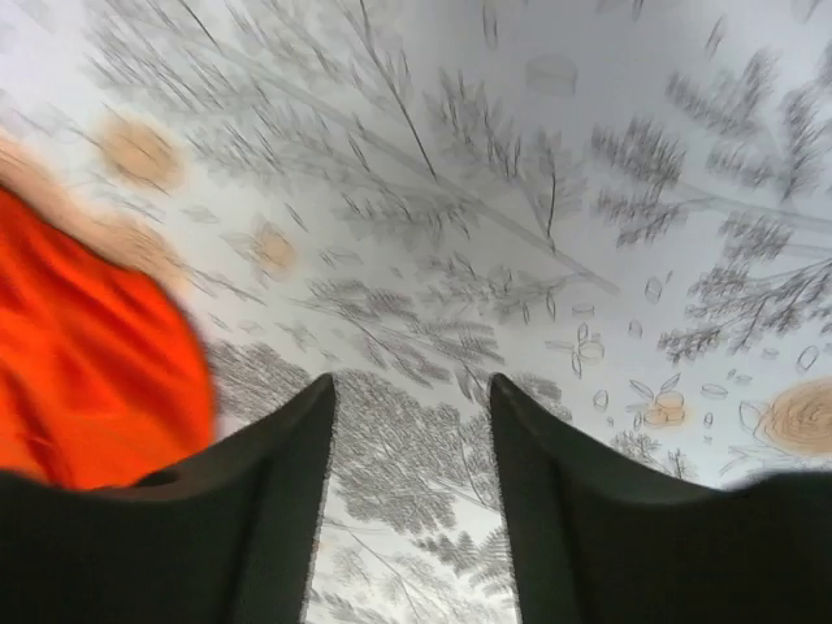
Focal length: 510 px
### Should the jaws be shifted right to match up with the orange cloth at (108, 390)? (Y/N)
N.

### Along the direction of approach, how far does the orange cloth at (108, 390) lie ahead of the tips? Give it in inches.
Looking down the gripper's axis, the fingertips are behind the orange cloth at (108, 390) by 0.7in.

